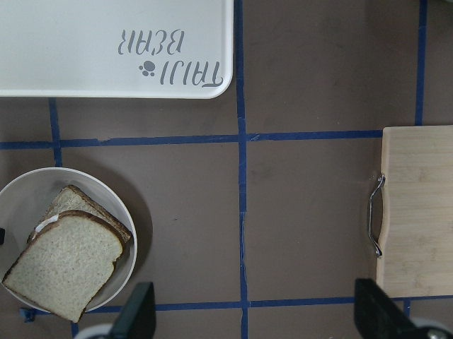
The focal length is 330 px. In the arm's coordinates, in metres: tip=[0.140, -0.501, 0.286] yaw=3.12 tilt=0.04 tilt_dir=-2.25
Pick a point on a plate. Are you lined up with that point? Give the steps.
Plate: at (25, 198)
Where the gripper would land: (232, 194)
Error right in the image ≈ -0.274 m
Error up in the image ≈ 0.004 m
Image right, in the arm's axes = (cos(yaw), sin(yaw)) = (cos(3.12), sin(3.12)) = (-1.000, 0.022)
Image up, in the arm's axes = (-sin(yaw), cos(yaw)) = (-0.022, -1.000)
Move = error right × image right + error up × image up = -0.274 × (-1.000, 0.022) + 0.004 × (-0.022, -1.000) = (0.274, -0.010) m
Goal = tip + move = (0.140, -0.501) + (0.274, -0.010) = (0.414, -0.511) m
Length of the move = √(0.274² + (-0.010)²) = 0.274 m
Lined up (within 0.02 m)? 0.274 ≥ 0.02, so no
